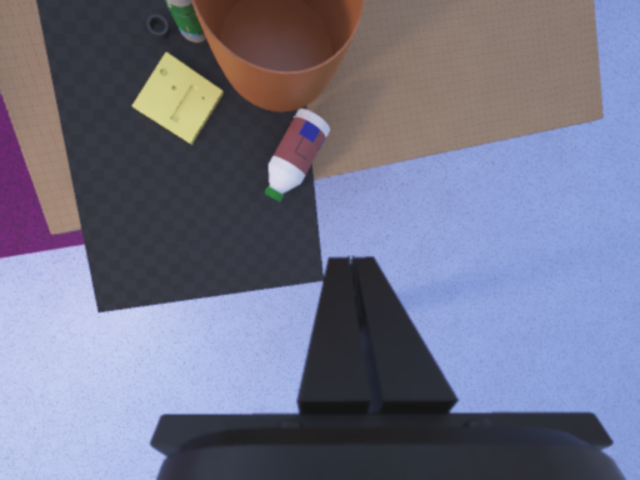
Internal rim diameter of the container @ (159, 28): 23 mm
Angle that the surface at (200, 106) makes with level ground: 1°
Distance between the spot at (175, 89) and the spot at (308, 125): 232 mm
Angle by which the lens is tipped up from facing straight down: 11°
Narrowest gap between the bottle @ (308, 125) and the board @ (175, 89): 126 mm
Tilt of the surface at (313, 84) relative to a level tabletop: 88°
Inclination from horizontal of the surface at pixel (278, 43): 0°
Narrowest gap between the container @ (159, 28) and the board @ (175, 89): 22 mm
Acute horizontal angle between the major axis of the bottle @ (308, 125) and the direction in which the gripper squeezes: 60°
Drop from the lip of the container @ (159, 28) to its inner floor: 12 mm
